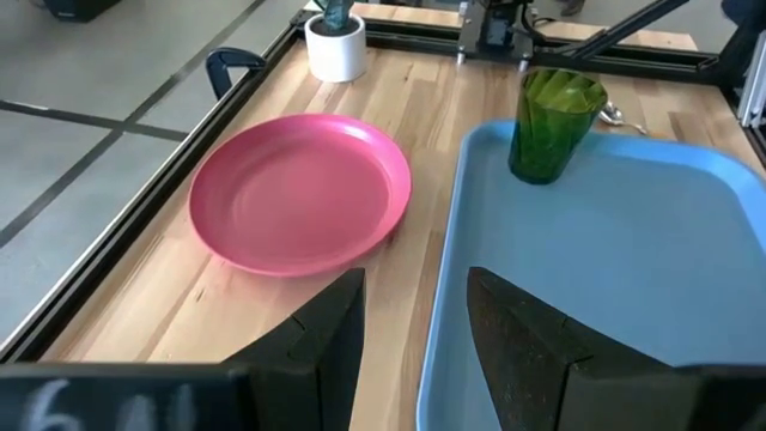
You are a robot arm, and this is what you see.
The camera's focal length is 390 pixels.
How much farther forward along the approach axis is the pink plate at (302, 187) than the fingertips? 0.364 meters
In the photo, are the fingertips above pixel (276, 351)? yes
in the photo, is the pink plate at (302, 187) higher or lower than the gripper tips higher
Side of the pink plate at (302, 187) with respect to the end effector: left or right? left
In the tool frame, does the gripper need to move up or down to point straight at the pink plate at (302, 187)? down
